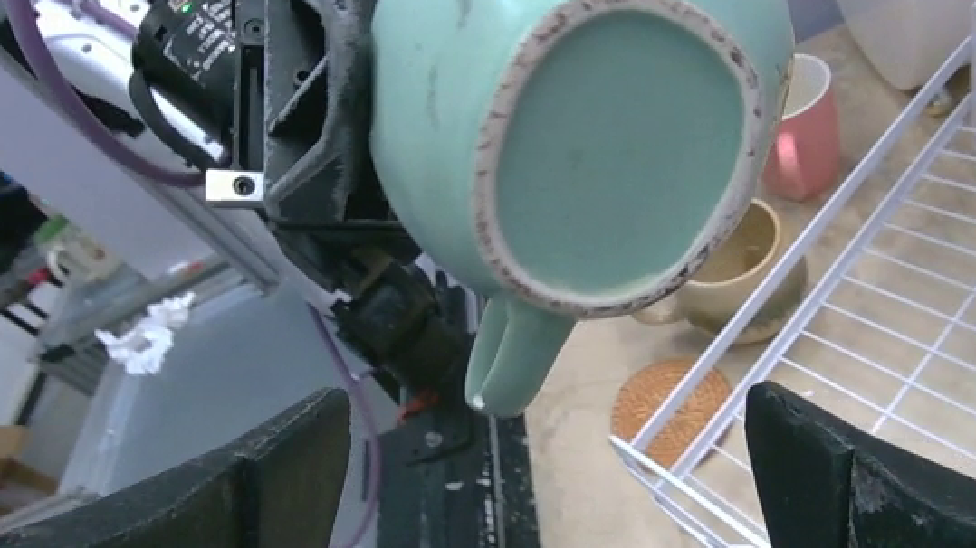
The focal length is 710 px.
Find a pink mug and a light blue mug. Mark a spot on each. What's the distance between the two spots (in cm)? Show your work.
Pink mug: at (803, 165), depth ≈ 57.6 cm
Light blue mug: at (585, 33), depth ≈ 9.3 cm
Gap across the image ≈ 21.8 cm
Depth gap = 57.6 - 9.3 = 48.3 cm
Distance = sqrt(gap across the image^2 + depth gap^2) = sqrt(21.8^2 + 48.3^2) = 53.0 cm
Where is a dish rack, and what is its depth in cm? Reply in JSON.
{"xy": [956, 335], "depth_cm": 49.3}
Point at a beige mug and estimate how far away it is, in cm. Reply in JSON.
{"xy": [703, 308], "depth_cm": 52.0}
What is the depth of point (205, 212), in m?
0.838
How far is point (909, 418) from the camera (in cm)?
47.4
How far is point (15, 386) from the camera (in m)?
2.678
